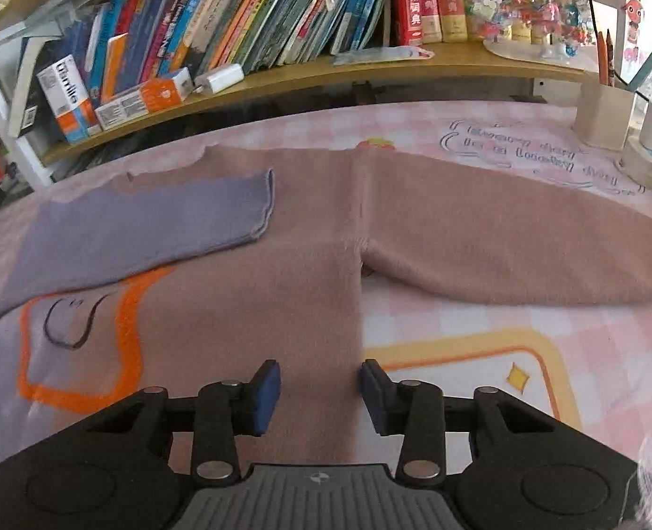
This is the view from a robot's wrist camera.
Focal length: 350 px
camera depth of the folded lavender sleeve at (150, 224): 26.2 cm
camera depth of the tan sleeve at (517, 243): 18.0 cm
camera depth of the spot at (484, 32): 35.2 cm
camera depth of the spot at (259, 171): 28.1 cm
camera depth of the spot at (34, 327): 19.8 cm
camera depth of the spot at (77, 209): 31.3 cm
